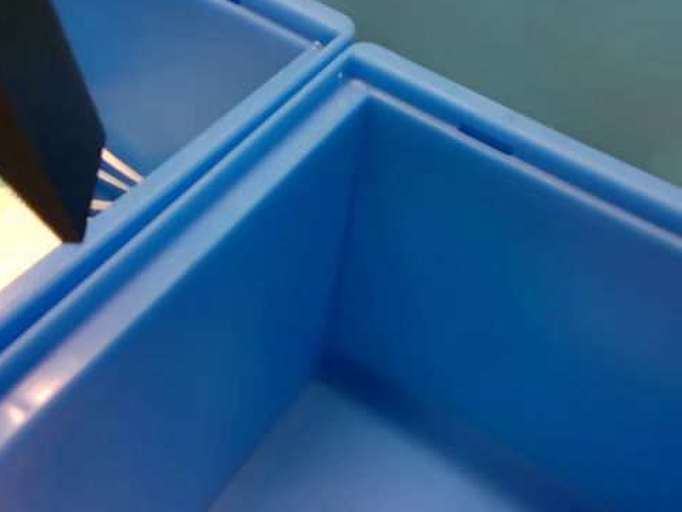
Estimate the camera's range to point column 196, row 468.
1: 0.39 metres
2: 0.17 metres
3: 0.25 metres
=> 3
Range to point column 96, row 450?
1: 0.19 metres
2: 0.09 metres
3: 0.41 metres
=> 1
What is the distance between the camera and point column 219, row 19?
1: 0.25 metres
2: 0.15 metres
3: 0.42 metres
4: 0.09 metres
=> 1
